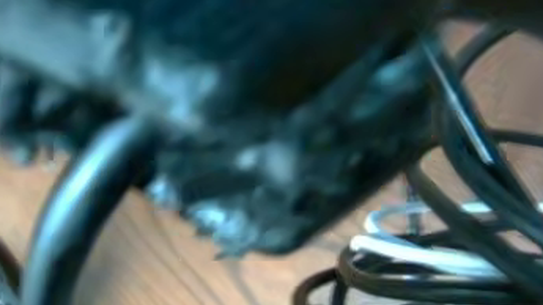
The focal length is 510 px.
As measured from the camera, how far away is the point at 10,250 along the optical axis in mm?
562

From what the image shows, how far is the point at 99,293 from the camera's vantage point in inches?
17.17

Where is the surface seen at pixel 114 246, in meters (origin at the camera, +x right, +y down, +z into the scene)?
(-0.141, 0.084, 0.439)

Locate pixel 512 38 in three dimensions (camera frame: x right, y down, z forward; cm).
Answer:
(11.9, -5.7, 27.9)

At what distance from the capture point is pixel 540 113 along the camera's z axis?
0.859 feet

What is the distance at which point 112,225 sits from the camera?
448 millimetres

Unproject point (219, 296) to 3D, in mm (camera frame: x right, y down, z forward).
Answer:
(-37, 101, 353)

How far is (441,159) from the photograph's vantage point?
28.6cm

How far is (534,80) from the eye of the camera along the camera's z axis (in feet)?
0.878

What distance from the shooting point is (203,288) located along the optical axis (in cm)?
36.2

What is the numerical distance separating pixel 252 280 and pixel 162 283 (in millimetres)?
91

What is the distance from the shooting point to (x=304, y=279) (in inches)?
12.10

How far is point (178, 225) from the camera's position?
1.296ft
